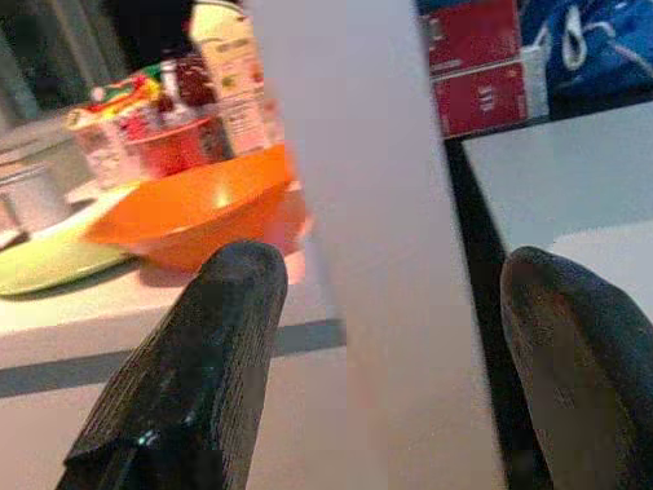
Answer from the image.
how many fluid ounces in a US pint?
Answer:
16 fl oz
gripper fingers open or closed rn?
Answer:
open
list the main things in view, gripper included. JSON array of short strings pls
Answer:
["two black gripper fingers", "white pillar", "orange bowl", "light green dish", "red container", "carton", "metallic-looking container", "red boxes", "blue fabric or bag", "white surfaces"]
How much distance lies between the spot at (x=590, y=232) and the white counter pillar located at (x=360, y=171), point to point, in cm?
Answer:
28.0
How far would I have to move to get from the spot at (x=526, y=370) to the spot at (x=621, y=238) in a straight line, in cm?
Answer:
42.7
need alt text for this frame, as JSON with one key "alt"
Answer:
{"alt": "Blurry, tilted gripper view of a white pillar between two black fingers, with an orange bowl and other items on a counter to the left and red boxes at upper right."}
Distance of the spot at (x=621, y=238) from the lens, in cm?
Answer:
45.7
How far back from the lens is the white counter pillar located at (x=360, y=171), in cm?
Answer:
32.2
